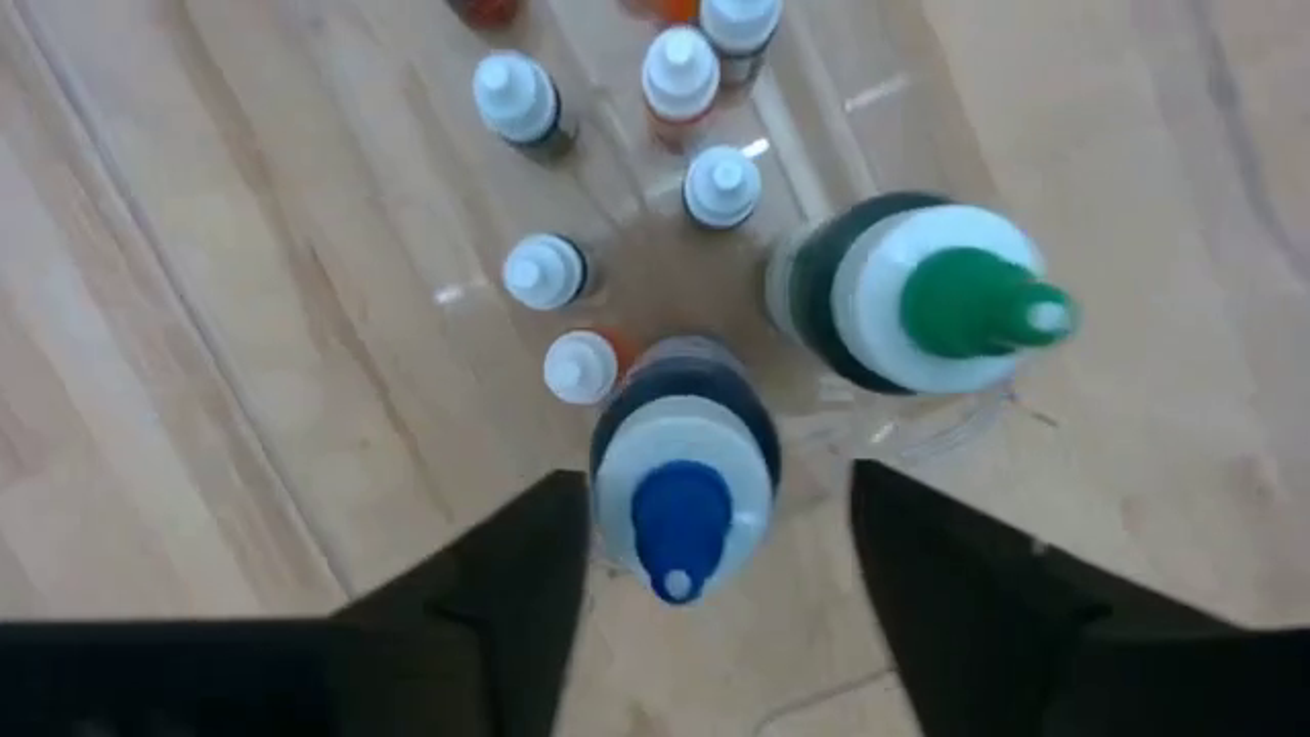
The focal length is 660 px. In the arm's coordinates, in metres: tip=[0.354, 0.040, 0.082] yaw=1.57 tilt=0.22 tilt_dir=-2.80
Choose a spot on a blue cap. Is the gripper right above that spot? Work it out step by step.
Blue cap: pixel (680, 500)
Going straight down, the gripper lands at: (723, 482)
Offset right in the image ≈ -0.006 m
Offset up in the image ≈ 0.004 m
Image right, in the arm's axes = (cos(yaw), sin(yaw)) = (cos(1.57), sin(1.57)) = (0.001, 1.000)
Image up, in the arm's axes = (-sin(yaw), cos(yaw)) = (-1.000, 0.001)
Move = offset right · image right + offset up · image up = -0.006 · (0.001, 1.000) + 0.004 · (-1.000, 0.001) = (-0.004, -0.006) m
New position = tip + move = (0.354, 0.040) + (-0.004, -0.006) = (0.350, 0.034) m
Distance to move = √((-0.004)² + (-0.006)²) = 0.007 m
Lined up (within 0.02 m)? 0.007 < 0.02, so yes
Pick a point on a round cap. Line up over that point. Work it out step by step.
Round cap: pixel (680, 70)
Going straight down, the gripper lands at: (723, 482)
Offset right in the image ≈ -0.010 m
Offset up in the image ≈ 0.080 m
Image right, in the arm's axes = (cos(yaw), sin(yaw)) = (cos(1.57), sin(1.57)) = (0.001, 1.000)
Image up, in the arm's axes = (-sin(yaw), cos(yaw)) = (-1.000, 0.001)
Move = offset right · image right + offset up · image up = -0.010 · (0.001, 1.000) + 0.080 · (-1.000, 0.001) = (-0.080, -0.010) m
New position = tip + move = (0.354, 0.040) + (-0.080, -0.010) = (0.274, 0.030) m
Distance to move = √((-0.080)² + (-0.010)²) = 0.081 m
Lined up before the move (within 0.02 m)? 0.081 ≥ 0.02, so no
